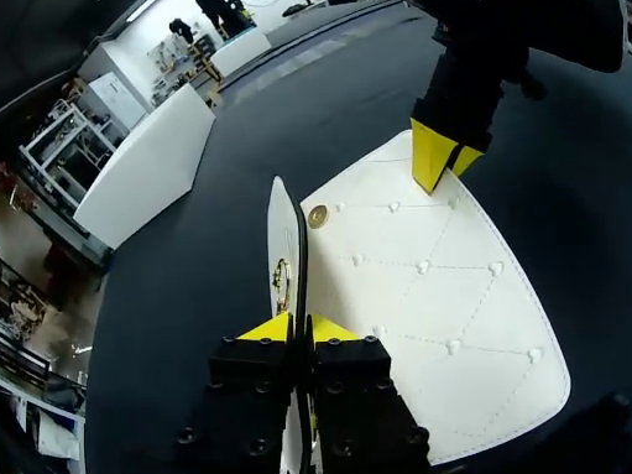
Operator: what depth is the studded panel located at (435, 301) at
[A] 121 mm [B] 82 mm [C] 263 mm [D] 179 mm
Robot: [A] 121 mm
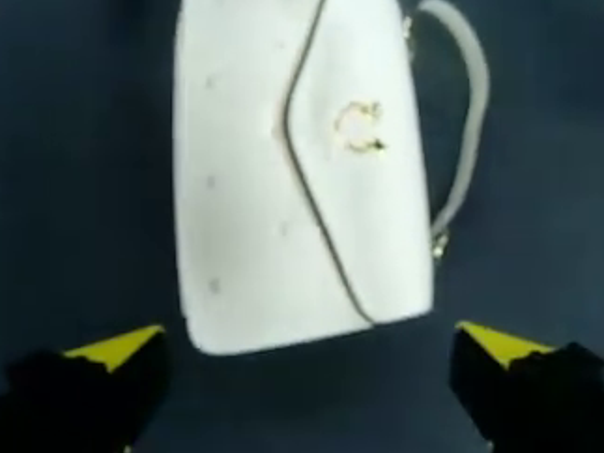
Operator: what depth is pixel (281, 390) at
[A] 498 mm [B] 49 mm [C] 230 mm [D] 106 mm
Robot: [C] 230 mm
